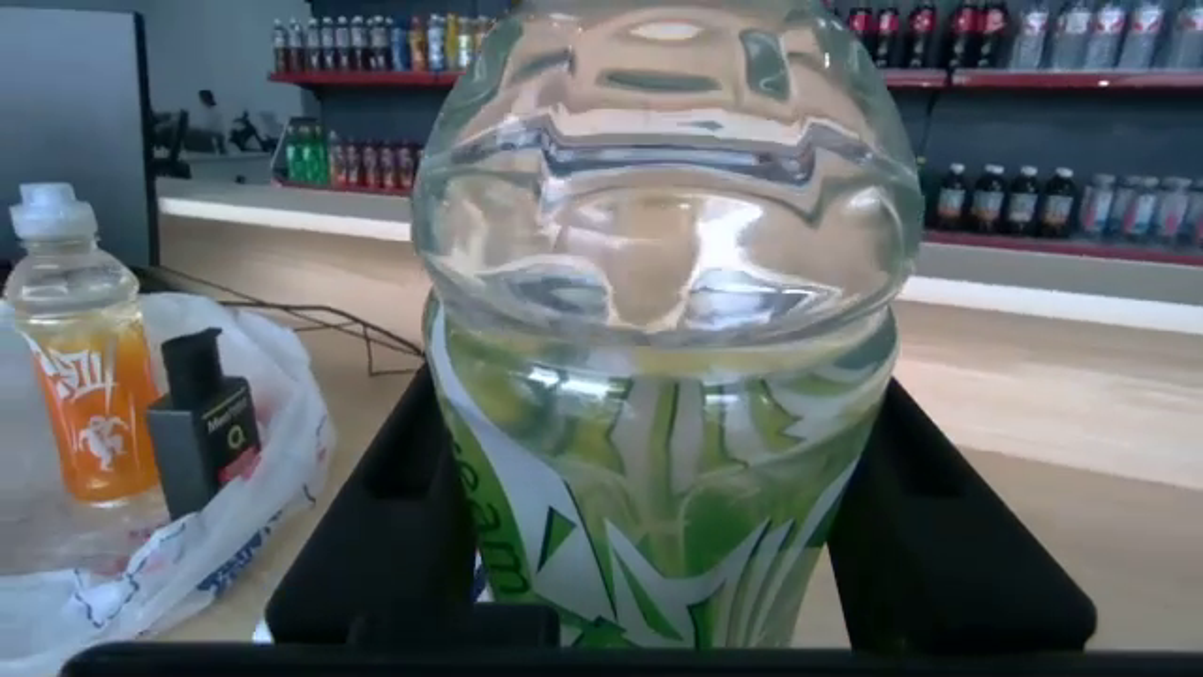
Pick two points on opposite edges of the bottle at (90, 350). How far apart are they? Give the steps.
True span ≈ 21.4 cm
Edges: (38, 184), (135, 494)
Span in the image = √((135 − 38)² + (494 − 184)²) = 325 px
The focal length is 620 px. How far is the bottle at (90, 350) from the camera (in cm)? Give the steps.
Depth = focal length × true span ÷ span in the image = 620 × 21.4 ÷ 325 = 40.8 cm
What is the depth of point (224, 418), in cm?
41.2
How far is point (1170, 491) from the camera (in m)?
0.474
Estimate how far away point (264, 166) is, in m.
2.920
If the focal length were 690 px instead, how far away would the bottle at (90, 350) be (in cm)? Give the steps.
Depth = focal length × true span ÷ span in the image = 690 × 21.4 ÷ 325 = 45.4 cm
